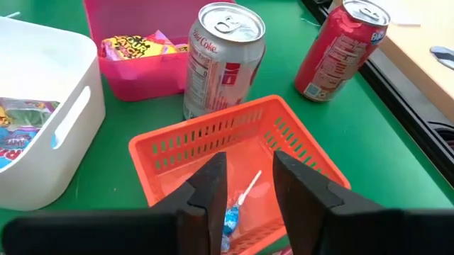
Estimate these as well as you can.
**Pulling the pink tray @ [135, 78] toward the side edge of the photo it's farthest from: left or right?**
Right.

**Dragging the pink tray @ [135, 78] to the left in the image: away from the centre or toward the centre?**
Away from the centre.

